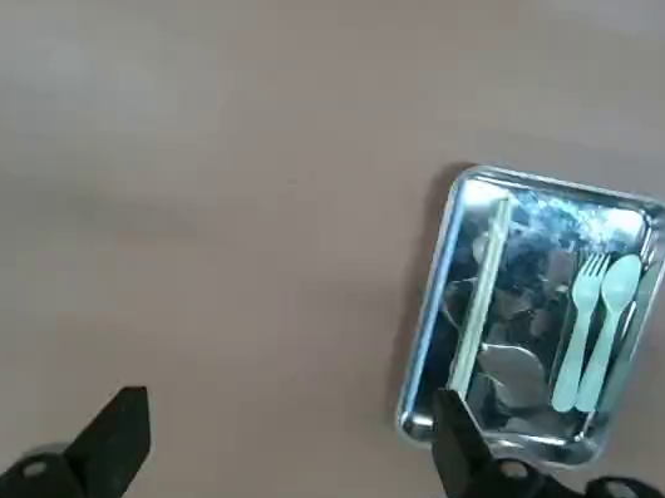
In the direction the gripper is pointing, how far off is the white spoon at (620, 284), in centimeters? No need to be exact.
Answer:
Around 29 centimetres.
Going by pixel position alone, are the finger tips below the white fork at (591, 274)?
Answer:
Yes.
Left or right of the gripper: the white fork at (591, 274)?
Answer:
Right.
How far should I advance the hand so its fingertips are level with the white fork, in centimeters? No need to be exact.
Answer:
Around 30 centimetres.
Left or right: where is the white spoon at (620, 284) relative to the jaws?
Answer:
Right.
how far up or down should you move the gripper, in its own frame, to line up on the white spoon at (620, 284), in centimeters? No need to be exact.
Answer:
3 centimetres down.
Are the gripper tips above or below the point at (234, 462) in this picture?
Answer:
Above.
